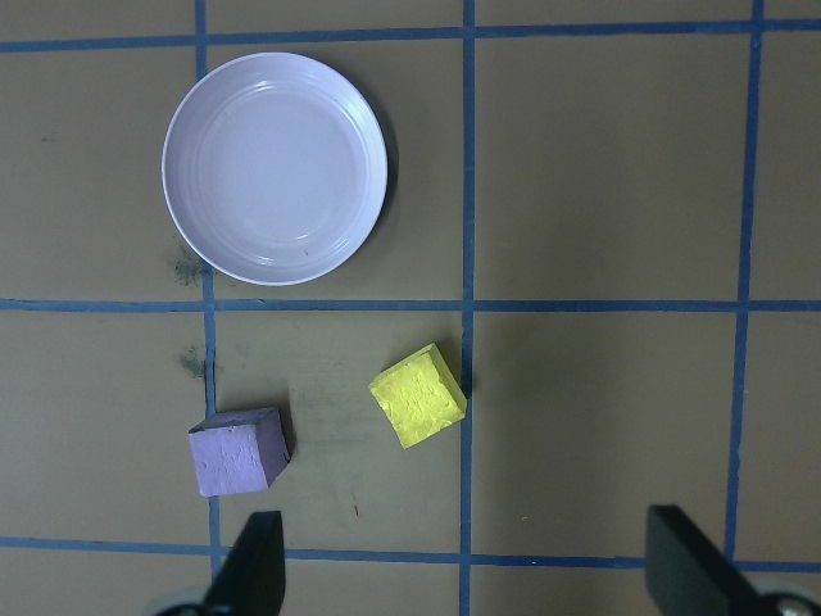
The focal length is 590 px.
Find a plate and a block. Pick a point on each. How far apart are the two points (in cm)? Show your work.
Plate: at (275, 159), depth ≈ 53.5 cm
Block: at (417, 392), depth ≈ 48.7 cm
Gap in the image plane ≈ 23.9 cm
Depth gap = 53.5 − 48.7 = 4.8 cm
Distance = √(gap in the image plane² + depth gap²) = √(23.9² + 4.8²) = 24.4 cm
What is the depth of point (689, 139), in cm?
51.1
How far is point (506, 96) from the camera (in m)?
0.519
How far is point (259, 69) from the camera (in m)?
0.516
